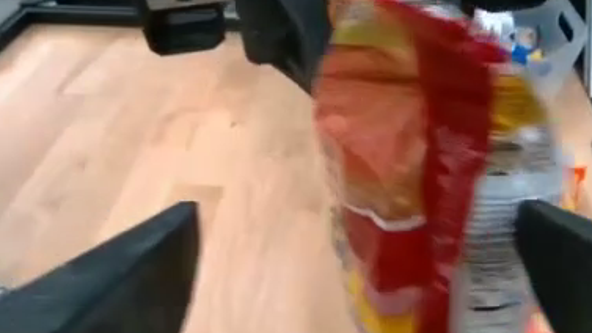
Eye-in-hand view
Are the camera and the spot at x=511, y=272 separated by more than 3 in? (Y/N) Y
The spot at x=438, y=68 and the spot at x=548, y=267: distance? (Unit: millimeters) ~43 mm
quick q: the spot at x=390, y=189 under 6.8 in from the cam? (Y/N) Y
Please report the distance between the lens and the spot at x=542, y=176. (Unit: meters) ~0.100 m
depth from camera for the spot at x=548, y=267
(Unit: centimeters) ~9.4 cm
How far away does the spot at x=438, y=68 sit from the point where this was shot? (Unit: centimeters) ~9.4 cm
